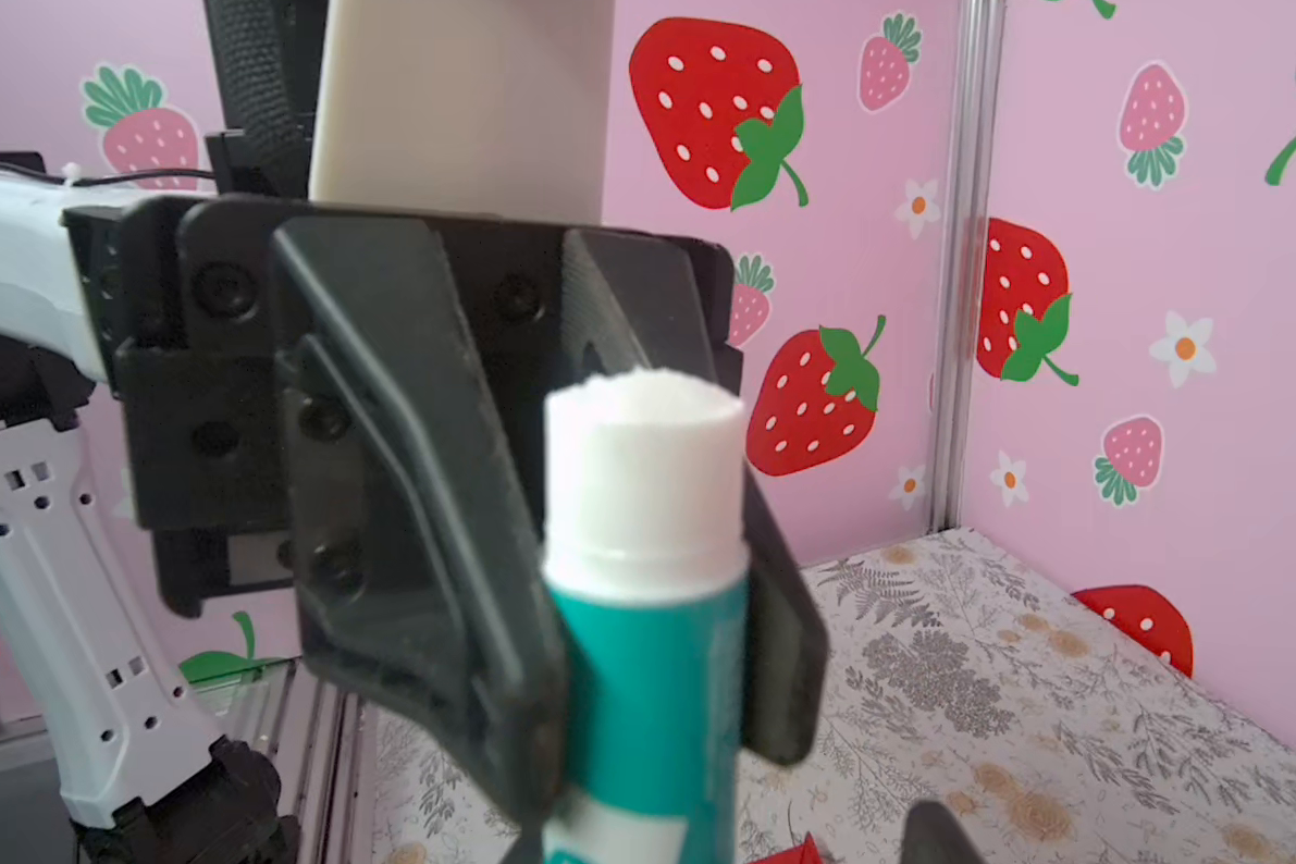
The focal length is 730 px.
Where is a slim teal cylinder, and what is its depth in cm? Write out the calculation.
Pixel: (642, 825)
Endpoints: (545, 831), (733, 839)
Size in pixels = √((733 - 545)² + (839 - 831)²) = 188 px
Actual size ≈ 1.9 cm
Distance = focal length · actual size / size in pixels = 730 · 1.9 / 188 = 7.4 cm
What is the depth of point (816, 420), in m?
0.901
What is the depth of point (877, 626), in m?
0.780
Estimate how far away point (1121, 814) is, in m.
0.560
